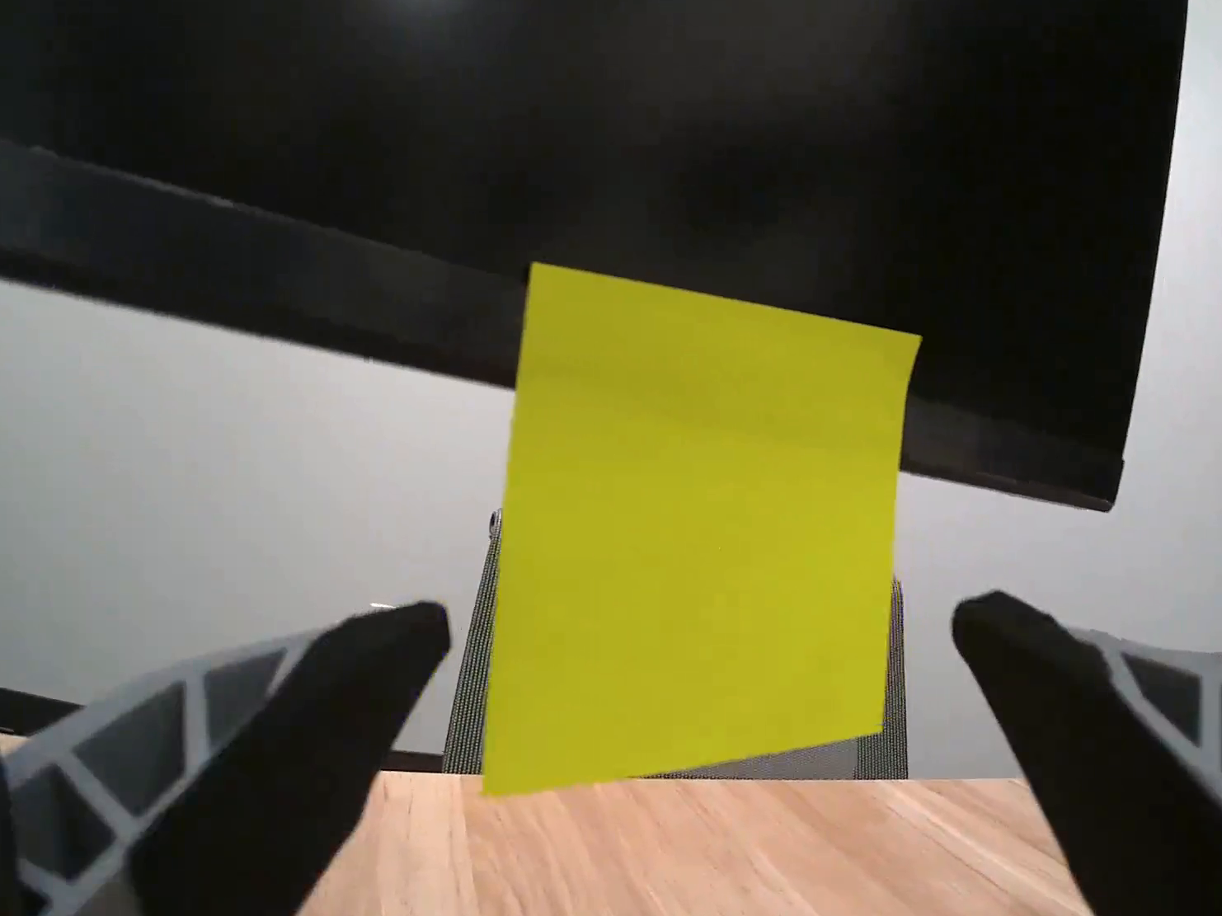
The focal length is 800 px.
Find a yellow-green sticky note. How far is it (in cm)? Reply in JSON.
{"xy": [701, 457], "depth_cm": 12.7}
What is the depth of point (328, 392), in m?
2.107
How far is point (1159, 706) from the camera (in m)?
0.079
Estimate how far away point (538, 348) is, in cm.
11.1
